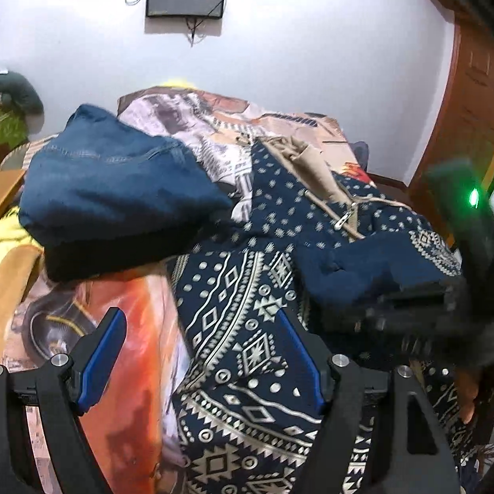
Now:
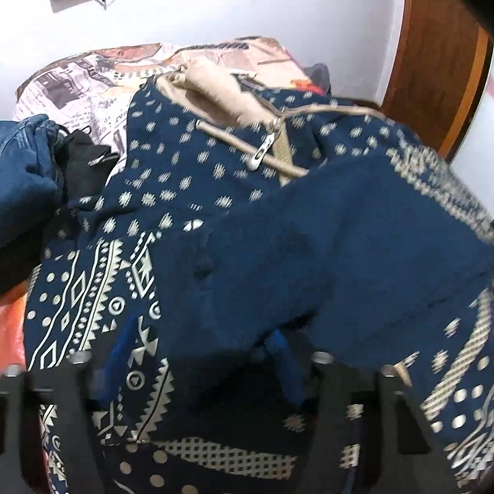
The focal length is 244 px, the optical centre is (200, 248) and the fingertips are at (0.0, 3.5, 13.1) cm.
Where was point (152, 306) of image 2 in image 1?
[287, 292]
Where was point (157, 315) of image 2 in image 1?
[291, 298]
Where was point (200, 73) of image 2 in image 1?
[312, 159]
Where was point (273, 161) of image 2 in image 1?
[347, 227]
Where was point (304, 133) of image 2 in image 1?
[366, 214]
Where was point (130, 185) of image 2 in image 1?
[267, 220]
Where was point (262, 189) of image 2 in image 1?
[341, 242]
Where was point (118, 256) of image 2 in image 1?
[261, 262]
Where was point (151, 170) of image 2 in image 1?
[275, 214]
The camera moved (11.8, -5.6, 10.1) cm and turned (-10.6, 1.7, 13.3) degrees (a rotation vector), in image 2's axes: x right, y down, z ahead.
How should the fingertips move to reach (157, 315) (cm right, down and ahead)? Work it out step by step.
In image 1: (291, 298)
Lens distortion: too large to triangulate
Depth ≈ 14.5 cm
Right of the camera ≈ -2.7 cm
Down from the camera ≈ 4.2 cm
Offset = (right, down, depth) - fingertips = (-2.7, 4.2, 14.5) - (0.0, 3.5, 13.1) = (-2.7, 0.7, 1.4) cm
Is that point where the fingertips would close? maybe
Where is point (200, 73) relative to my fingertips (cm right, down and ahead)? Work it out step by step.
In image 1: (312, 159)
Lens distortion: too large to triangulate
Depth ≈ 20.1 cm
Right of the camera ≈ -0.1 cm
Down from the camera ≈ -17.7 cm
Offset = (right, down, depth) - fingertips = (-0.1, -17.7, 20.1) - (0.0, 3.5, 13.1) = (-0.1, -21.2, 7.0) cm
Is that point where the fingertips would close? no
